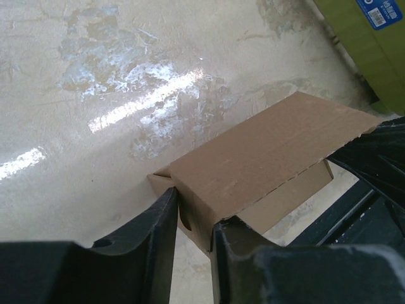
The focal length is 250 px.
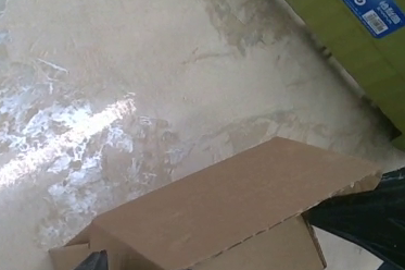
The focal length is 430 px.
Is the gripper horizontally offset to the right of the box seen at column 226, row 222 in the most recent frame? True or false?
False

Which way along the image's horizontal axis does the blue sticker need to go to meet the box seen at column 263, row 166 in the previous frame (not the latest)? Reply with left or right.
Left

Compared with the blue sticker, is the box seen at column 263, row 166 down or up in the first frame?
Down

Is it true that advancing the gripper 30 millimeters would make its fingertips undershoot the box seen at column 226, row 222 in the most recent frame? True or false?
False

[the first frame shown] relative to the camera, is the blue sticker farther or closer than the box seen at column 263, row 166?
Farther

